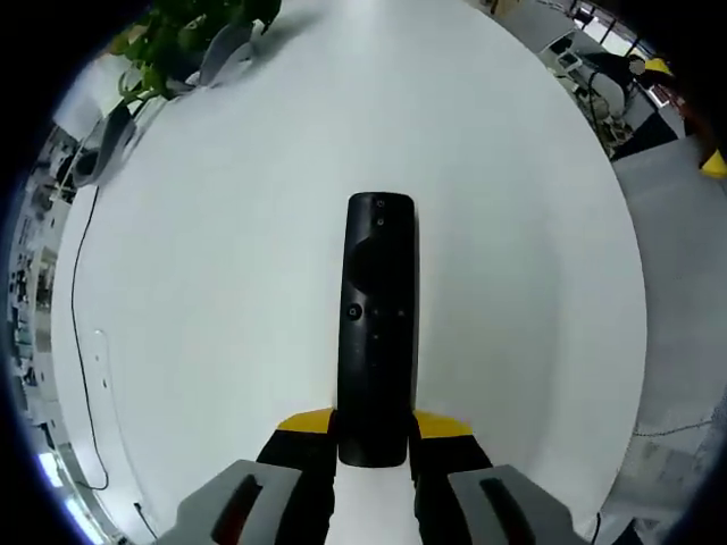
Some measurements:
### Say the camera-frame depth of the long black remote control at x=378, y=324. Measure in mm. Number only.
109

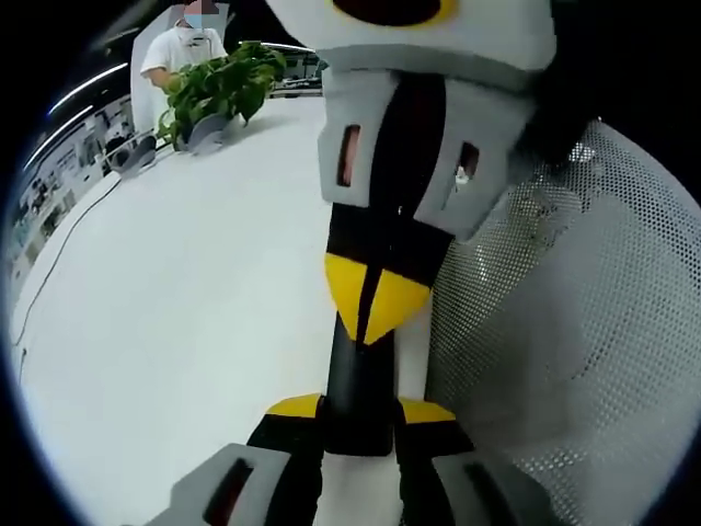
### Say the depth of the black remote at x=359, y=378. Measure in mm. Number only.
107

